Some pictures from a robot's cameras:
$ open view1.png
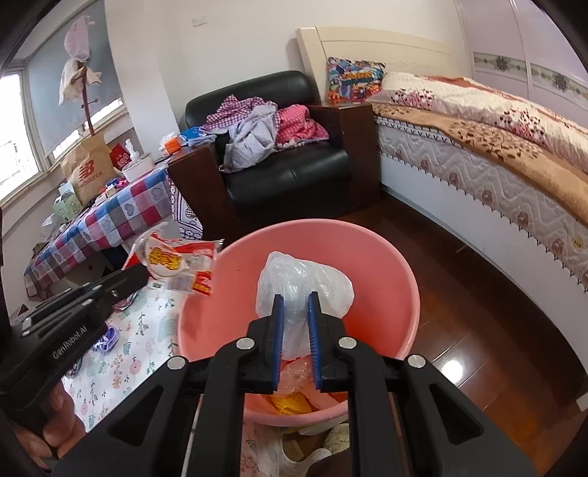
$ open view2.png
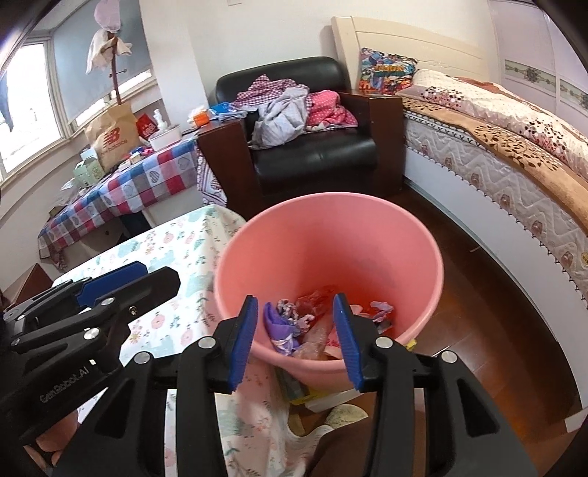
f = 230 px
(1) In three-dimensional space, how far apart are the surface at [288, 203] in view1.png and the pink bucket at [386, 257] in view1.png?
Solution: 78.1 centimetres
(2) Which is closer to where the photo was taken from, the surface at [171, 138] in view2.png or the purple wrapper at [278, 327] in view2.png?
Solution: the purple wrapper at [278, 327] in view2.png
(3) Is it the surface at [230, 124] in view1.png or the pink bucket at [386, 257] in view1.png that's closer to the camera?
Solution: the pink bucket at [386, 257] in view1.png
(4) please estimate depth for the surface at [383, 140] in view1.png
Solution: 92.0 centimetres
